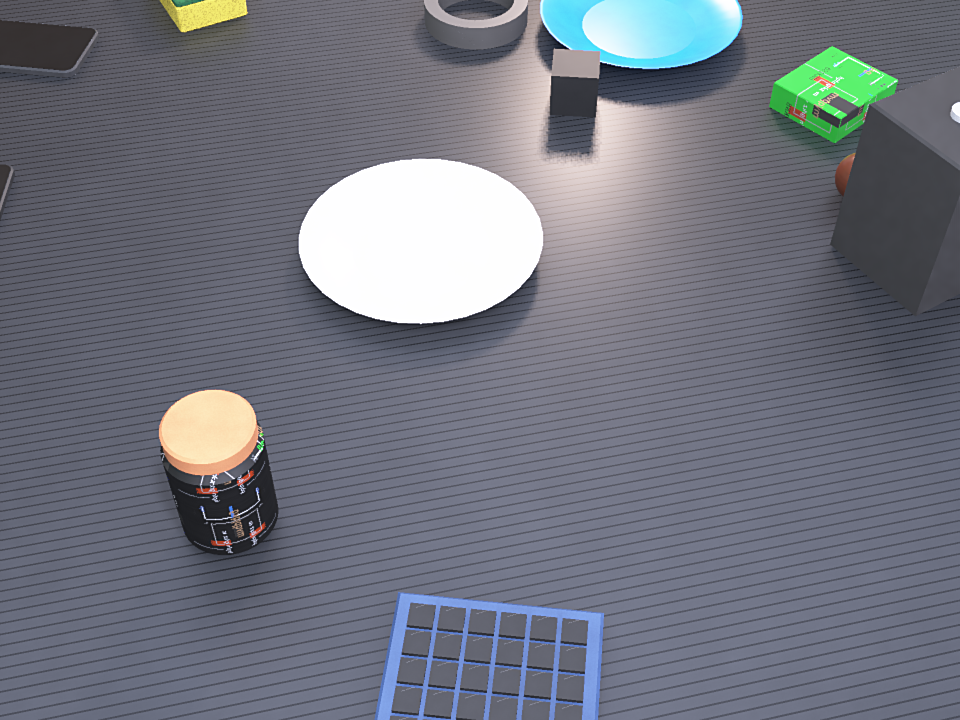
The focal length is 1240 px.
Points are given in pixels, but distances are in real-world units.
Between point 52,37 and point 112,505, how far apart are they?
0.577 meters

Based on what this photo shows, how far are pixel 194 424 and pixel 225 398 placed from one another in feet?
0.087

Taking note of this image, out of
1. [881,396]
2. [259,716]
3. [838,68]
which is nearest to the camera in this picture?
[259,716]

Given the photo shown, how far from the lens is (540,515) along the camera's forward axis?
2.752 ft

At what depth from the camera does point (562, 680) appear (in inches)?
29.05

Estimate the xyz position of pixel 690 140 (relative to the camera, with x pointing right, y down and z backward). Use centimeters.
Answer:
(18.9, -19.7, -111.4)

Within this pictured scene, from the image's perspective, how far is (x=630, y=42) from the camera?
1212 mm

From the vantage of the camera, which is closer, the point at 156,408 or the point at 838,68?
the point at 156,408

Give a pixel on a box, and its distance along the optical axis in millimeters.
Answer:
(831, 93), 1115 millimeters

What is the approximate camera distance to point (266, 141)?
1.114m

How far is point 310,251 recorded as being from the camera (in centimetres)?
99.3

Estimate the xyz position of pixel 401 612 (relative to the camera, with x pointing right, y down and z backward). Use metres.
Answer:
(-0.049, 0.157, -0.772)

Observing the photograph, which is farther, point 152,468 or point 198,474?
point 152,468

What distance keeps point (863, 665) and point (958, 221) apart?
336 mm

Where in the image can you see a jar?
[218, 471]

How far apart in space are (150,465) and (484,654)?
0.923 feet

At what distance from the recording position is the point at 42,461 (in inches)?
34.25

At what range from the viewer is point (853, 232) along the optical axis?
3.238 ft

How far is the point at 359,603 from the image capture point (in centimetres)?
79.3
